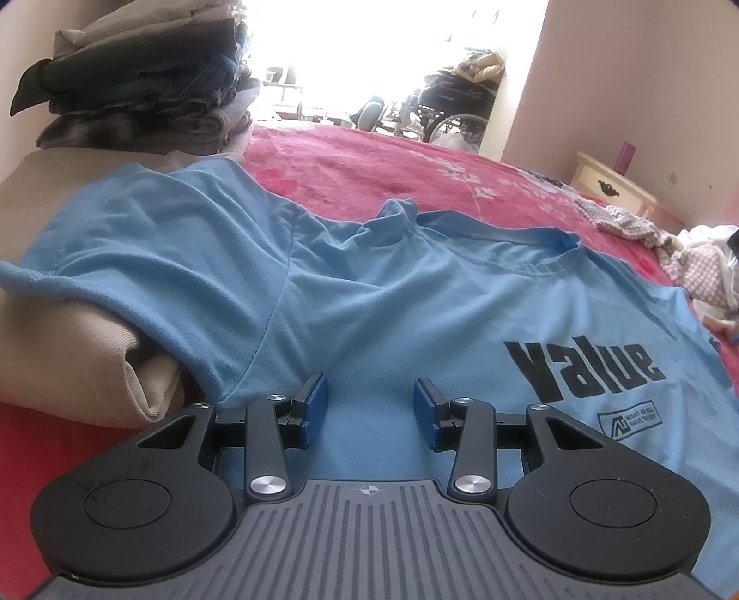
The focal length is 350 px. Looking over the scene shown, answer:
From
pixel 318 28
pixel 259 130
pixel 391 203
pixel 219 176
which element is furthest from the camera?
pixel 318 28

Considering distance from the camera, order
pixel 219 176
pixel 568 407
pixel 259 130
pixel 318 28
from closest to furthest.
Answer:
pixel 568 407 → pixel 219 176 → pixel 259 130 → pixel 318 28

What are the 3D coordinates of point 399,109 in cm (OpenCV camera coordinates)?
(15.3, -117.8, 184.8)

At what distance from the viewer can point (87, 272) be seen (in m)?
0.09

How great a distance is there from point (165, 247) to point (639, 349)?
0.34 metres

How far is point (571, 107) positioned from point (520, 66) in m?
0.32

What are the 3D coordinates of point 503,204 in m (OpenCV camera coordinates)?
(0.174, -0.135, 0.429)

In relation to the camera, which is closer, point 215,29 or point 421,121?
point 215,29

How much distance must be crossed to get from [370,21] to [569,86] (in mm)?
1382

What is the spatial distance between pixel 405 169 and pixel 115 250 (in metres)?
0.41

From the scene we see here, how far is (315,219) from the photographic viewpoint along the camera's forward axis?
255 mm

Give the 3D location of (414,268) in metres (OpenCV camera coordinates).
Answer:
(0.028, -0.025, 0.240)

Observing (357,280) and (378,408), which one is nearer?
(378,408)

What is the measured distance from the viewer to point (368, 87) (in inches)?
79.27

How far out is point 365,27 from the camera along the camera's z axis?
1.75 meters

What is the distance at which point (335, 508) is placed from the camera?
55 mm

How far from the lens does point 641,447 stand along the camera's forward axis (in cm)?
14.7

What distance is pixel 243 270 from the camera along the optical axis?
0.17m

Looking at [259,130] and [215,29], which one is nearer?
[215,29]

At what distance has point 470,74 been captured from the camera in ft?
5.11

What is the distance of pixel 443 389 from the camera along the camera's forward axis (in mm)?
161

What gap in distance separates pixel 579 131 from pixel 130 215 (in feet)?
5.91

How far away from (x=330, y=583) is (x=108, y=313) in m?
0.10
